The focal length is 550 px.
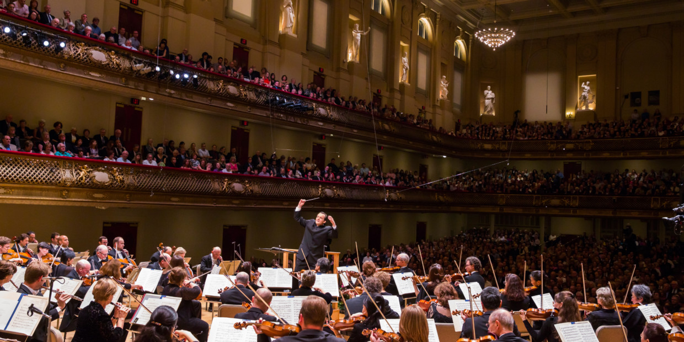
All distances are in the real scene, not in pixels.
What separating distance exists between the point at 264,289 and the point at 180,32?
48.4 feet

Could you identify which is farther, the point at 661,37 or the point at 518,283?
the point at 661,37

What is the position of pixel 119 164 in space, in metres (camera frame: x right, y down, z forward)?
(-5.90, -0.18, 14.56)

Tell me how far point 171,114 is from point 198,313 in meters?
12.9

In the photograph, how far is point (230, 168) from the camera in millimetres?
18188

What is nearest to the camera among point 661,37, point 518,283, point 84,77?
point 518,283

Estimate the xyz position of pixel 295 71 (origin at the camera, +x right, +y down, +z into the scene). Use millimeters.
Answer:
(-1933, -4178, 23062)

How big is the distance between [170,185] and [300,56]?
971 centimetres

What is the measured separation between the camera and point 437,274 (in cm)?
878

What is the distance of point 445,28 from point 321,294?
28.6 metres

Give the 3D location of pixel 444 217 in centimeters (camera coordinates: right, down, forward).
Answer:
(628, 281, 3356)

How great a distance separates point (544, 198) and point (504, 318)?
25.5 m

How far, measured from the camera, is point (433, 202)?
1118 inches

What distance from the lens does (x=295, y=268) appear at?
33.3 feet

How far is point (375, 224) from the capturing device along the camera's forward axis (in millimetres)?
27750

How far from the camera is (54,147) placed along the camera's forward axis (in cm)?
1397

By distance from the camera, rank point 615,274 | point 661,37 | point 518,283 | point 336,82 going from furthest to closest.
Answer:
point 661,37 → point 336,82 → point 615,274 → point 518,283

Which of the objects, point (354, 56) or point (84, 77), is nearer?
point (84, 77)

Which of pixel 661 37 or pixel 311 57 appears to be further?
pixel 661 37

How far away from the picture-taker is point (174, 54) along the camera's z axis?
18.6m

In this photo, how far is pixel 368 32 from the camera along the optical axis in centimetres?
2756

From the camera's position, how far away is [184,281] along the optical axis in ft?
24.2

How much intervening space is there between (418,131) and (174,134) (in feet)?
44.2
